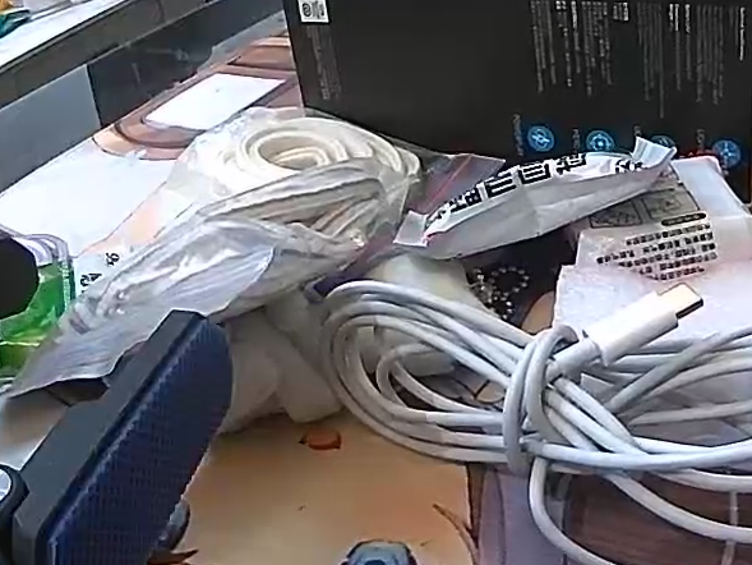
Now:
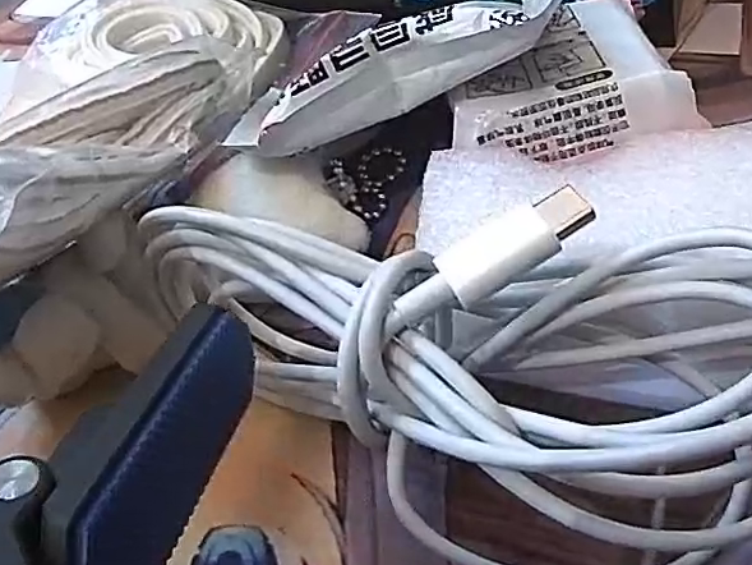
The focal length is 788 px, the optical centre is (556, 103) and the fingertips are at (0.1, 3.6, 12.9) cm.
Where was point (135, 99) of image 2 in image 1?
[322, 199]
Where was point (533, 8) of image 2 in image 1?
[648, 159]
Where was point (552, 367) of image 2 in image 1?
[655, 424]
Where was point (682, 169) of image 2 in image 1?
out of view
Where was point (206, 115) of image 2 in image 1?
[373, 222]
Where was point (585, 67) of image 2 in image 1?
[684, 209]
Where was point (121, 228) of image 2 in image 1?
[305, 299]
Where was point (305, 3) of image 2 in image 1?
[437, 144]
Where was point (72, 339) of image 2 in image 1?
[256, 383]
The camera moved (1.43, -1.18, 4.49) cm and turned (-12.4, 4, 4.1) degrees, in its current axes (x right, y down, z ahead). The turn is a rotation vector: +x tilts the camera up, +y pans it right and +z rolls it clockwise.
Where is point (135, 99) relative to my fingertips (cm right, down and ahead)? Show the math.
Same point in image 1: (322, 199)
Lens distortion: too large to triangulate
Depth ≈ 15.0 cm
Right of the camera ≈ -8.9 cm
Down from the camera ≈ -0.1 cm
From the fingertips = (right, down, depth) − fingertips = (-8.9, -0.1, 15.0) − (0.1, 3.6, 12.9) = (-9.0, -3.7, 2.1) cm
Is that point where the fingertips would close? no
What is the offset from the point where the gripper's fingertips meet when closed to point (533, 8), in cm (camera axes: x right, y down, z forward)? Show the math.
Same point in image 1: (648, 159)
Lens distortion: small
With the camera's turn undone = (648, 159) rotated by (12.4, -4, -4.1) degrees = (591, -17)
Shift in x = 591 − 533 = 58 px
Pixels from centre = 591 − 556 = 35 px
Depth = (focal length × move right − pixels from centre × move ahead) / shift = (788 × 1.43 − 35 × 4.49) / 58 = (1126.84 − 157.15) / 58 = 969.69 / 58 = 16.7 cm
Right of the camera = (x − centre x) × depth / focal length = (533 − 556) × 16.7 / 788 = -0.5 cm
Down from the camera = (y − centre y) × depth / focal length = (8 − 103) × 16.7 / 788 = -2.0 cm
From the fingertips = (right, down, depth) − fingertips = (-0.5, -2.0, 16.7) − (0.1, 3.6, 12.9) = (-0.6, -5.6, 3.8) cm
Is that point where the fingertips would close? no
